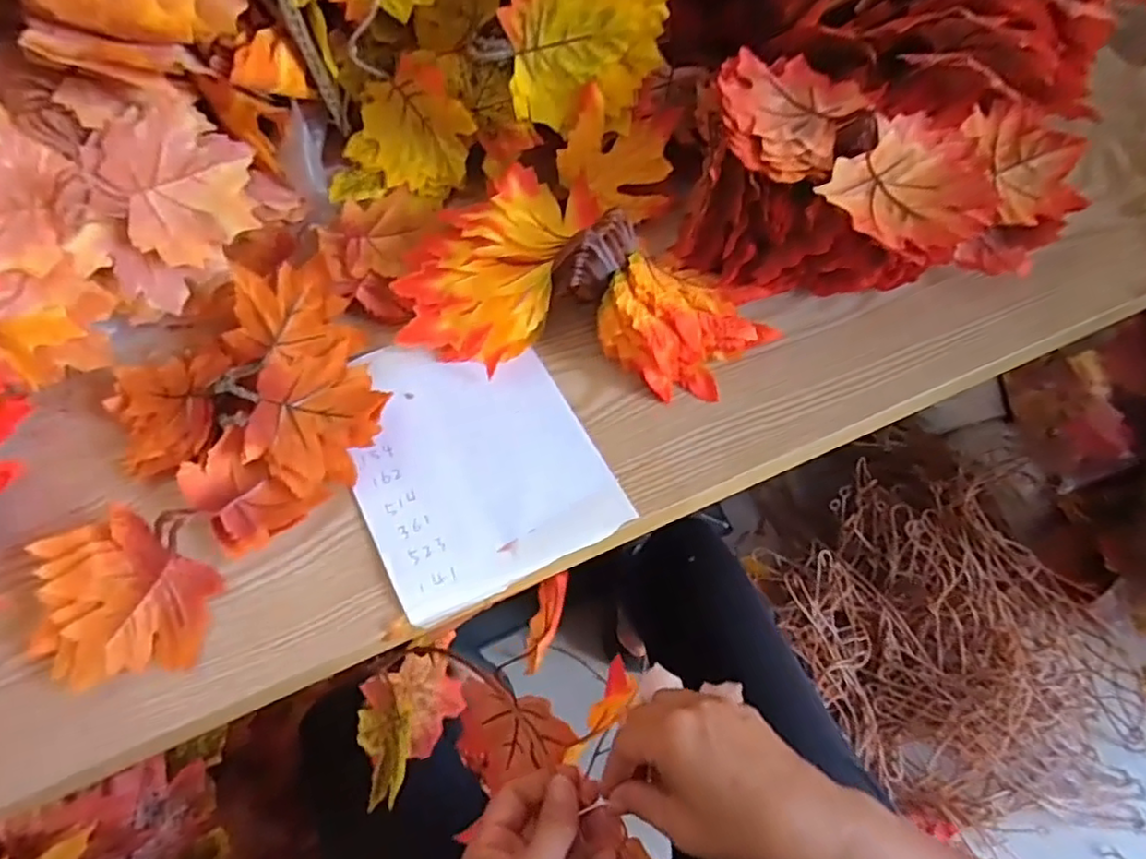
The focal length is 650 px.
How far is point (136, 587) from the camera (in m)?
0.34
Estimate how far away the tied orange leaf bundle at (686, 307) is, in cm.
40.6
